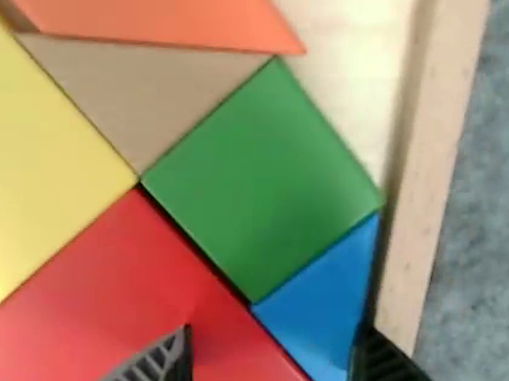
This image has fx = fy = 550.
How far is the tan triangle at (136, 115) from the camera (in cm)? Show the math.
Real size ≈ 2.1 cm
Edge pixels: (132, 167), (143, 45)
Apparent size = √((143 - 132)² + (167 - 45)²) = 122 px
Distance from the camera = focal length · real size / apparent size = 550 · 2.1 / 122 = 9.5 cm
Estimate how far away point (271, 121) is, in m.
0.09
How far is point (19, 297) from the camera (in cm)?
10.8
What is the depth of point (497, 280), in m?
0.11
